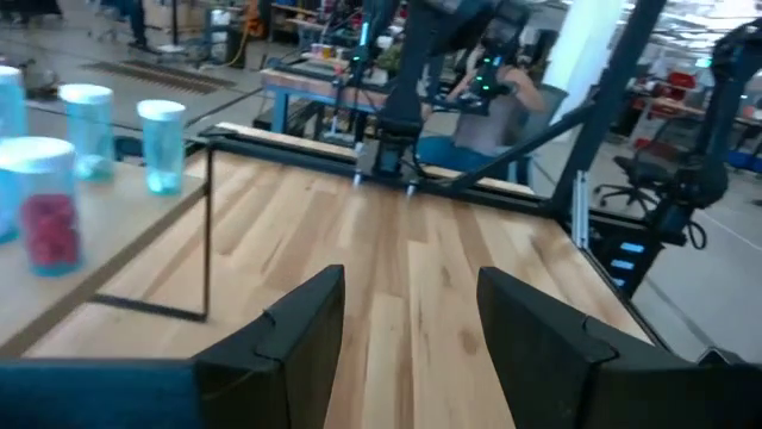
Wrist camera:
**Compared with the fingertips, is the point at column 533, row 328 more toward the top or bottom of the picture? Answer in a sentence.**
The point at column 533, row 328 is closer to the bottom edge than the fingertips.

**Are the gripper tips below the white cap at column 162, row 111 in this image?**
Yes.

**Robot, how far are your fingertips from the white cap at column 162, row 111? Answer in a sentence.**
From the end effector fingertips to the white cap at column 162, row 111 it is 22.8 cm.

